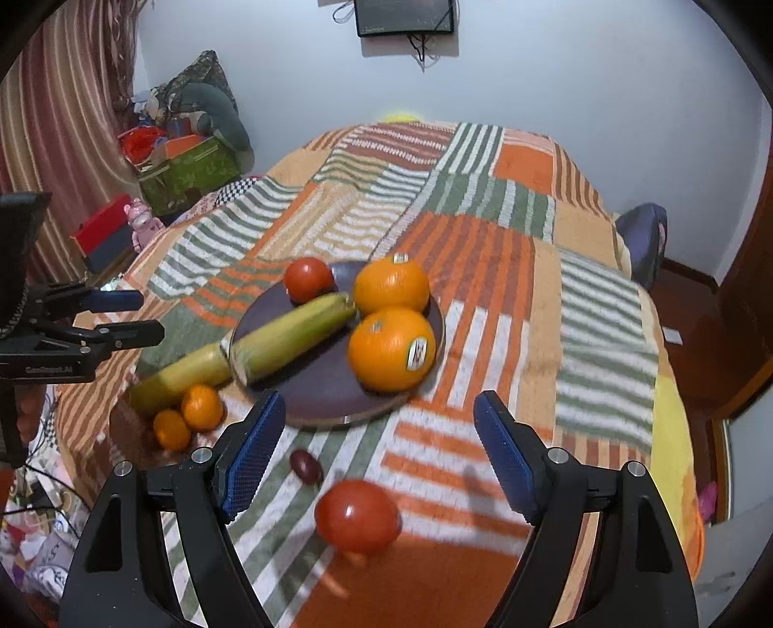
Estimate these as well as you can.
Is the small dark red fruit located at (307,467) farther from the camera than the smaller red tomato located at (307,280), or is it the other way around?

Of the two, the small dark red fruit located at (307,467) and the smaller red tomato located at (307,280), the farther is the smaller red tomato.

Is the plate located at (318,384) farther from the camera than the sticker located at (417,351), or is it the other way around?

Of the two, the plate located at (318,384) and the sticker located at (417,351), the farther is the plate.

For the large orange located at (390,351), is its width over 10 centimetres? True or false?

false

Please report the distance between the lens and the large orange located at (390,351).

The camera sees the large orange located at (390,351) at a depth of 19.1 centimetres.

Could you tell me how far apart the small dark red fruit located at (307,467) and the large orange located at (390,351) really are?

The distance separating the small dark red fruit located at (307,467) and the large orange located at (390,351) is roughly 9.5 centimetres.

